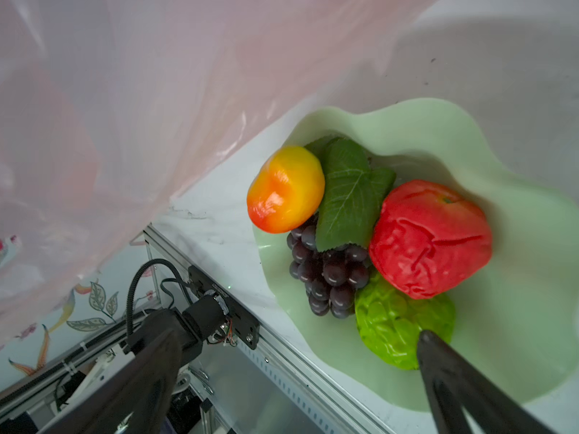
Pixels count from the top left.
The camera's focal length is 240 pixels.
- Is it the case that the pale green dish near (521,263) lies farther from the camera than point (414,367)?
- no
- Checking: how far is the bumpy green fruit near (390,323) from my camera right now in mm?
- 169 mm
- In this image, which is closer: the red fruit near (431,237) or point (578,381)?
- the red fruit near (431,237)
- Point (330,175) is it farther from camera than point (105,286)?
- no
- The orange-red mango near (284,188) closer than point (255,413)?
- yes
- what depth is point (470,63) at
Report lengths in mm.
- 149 mm
